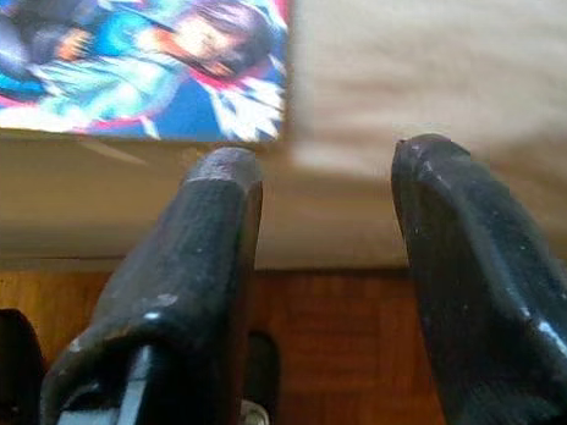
[request] Find the distance between point x=240, y=154 and the camera.
[reply] Roughly 9.0 cm from the viewpoint.
[request] Give the depth of point x=106, y=99 relative to the camera.
[reply] Approximately 25.8 cm.
[request] How far is point x=273, y=32 from where the picture was taken?
[reply] Depth: 26.7 cm.
[request] Find the distance between point x=396, y=197 and the camera.
[reply] Approximately 10.0 cm.
[request] Of point x=232, y=166 and point x=518, y=248, which has the smaller depth?
[reply] Point x=518, y=248 sits closer.
[request] Give the 3D distance separating point x=396, y=197 and point x=240, y=154.
[reply] roughly 3.4 cm
[request] How far is point x=232, y=166 to point x=464, y=232?
[reply] Just about 3.8 cm.
[request] Based on this photo, what's the distance between point x=106, y=99 and point x=273, y=32?
[reply] approx 9.6 cm
